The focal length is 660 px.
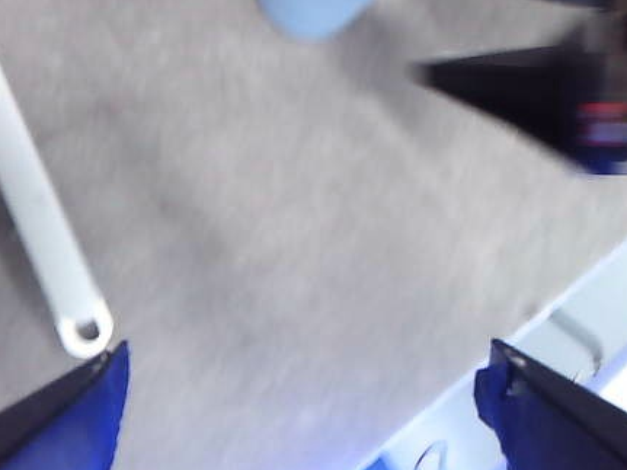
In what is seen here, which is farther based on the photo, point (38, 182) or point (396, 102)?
point (396, 102)

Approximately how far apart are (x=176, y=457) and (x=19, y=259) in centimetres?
10.8

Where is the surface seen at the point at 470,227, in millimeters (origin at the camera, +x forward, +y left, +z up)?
(379, -90, 4)

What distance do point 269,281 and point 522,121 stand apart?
0.138 m

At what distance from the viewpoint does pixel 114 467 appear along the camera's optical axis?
27.4cm

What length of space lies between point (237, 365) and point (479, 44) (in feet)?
0.855

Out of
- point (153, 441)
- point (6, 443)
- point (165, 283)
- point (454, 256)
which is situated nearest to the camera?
point (6, 443)

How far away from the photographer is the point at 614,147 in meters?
0.248

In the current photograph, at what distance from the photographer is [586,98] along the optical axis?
0.248 meters

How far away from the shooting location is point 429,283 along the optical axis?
0.358m

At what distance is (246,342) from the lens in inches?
12.20

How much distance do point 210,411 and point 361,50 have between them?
0.222 metres

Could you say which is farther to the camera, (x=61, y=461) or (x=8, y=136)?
(x=8, y=136)

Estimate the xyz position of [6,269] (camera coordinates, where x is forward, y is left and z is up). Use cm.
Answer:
(28.0, 13.0, -1.5)

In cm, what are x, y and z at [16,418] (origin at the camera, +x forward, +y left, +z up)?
(8.1, 3.6, -2.2)

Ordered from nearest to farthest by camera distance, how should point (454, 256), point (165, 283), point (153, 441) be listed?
point (153, 441)
point (165, 283)
point (454, 256)

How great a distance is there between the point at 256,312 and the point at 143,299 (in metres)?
0.053

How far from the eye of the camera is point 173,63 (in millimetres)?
339

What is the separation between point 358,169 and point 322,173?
0.074 ft

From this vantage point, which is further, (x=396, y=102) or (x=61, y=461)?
(x=396, y=102)

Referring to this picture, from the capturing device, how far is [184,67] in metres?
0.340

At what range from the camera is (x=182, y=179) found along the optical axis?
322 millimetres

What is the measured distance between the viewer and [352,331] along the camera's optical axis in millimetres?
332
